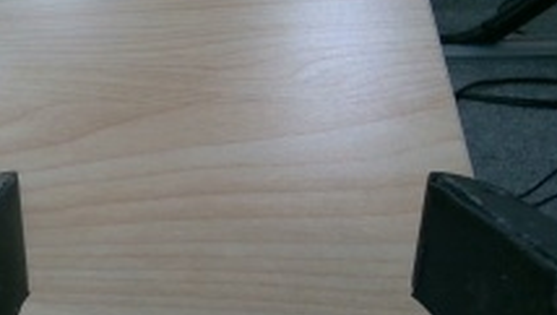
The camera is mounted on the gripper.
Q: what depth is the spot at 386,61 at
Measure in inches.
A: It's about 8.7 inches away.
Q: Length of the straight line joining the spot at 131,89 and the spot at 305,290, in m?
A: About 0.107 meters, straight-line.
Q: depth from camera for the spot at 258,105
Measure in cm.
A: 20.3 centimeters, roughly.
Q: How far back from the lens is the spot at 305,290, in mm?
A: Looks like 148 millimeters.
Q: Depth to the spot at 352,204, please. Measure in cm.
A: I'd estimate 16.9 centimeters.
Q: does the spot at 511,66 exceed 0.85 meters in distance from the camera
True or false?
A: True.
